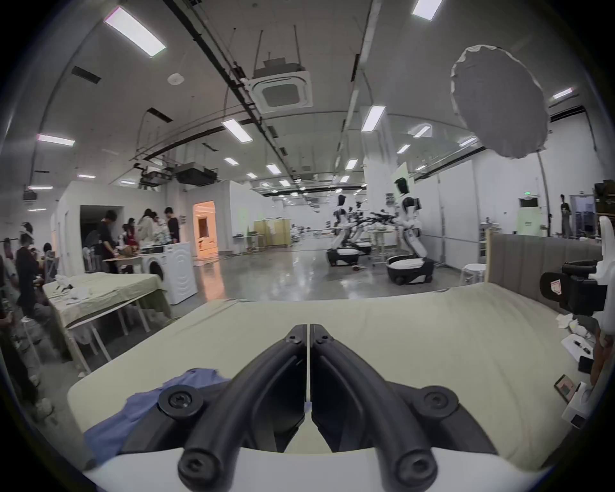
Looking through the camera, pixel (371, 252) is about 4.81m away.
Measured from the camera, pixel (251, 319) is 0.85m away.
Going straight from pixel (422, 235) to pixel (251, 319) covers 4.06m.
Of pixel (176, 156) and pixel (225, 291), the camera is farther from pixel (176, 156).
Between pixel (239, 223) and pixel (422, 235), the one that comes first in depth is pixel (422, 235).
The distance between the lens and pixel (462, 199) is 2.14m.
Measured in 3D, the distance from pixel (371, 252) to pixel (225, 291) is 3.77m.
